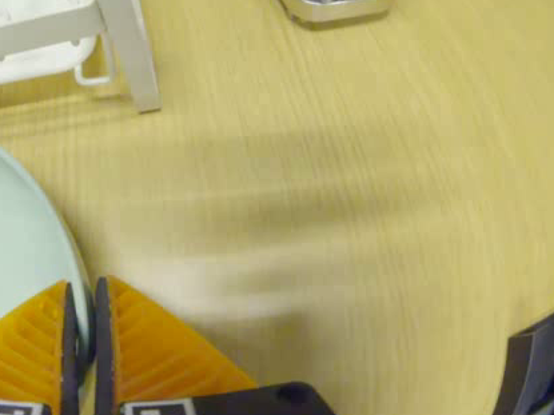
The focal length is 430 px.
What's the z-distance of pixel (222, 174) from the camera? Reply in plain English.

20.0 centimeters from the camera.

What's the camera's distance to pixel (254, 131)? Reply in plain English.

Approximately 21.0 centimeters.

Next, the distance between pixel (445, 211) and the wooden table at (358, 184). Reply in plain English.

Somewhere around 5.1 centimeters.

